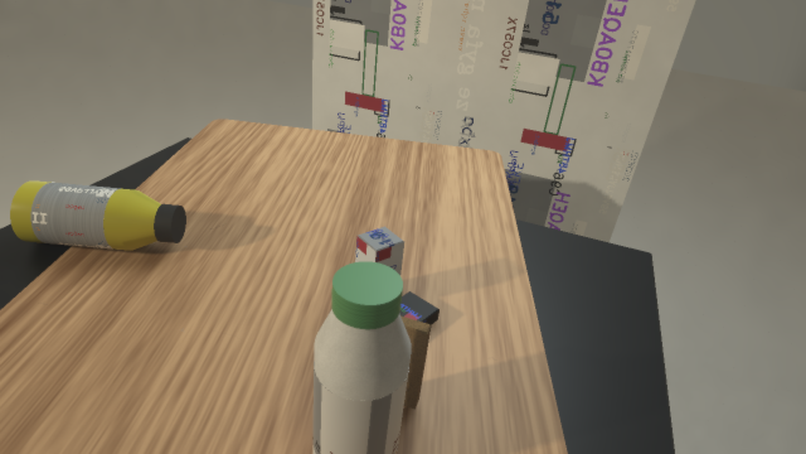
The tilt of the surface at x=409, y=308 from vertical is 90 degrees.
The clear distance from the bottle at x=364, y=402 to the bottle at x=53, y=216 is 20 centimeters.
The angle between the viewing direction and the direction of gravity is 59 degrees.
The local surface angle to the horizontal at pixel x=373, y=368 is 68 degrees.
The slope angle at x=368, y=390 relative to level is 90 degrees.
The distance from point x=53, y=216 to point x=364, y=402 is 30 centimeters.
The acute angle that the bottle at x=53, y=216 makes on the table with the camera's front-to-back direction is 87 degrees.
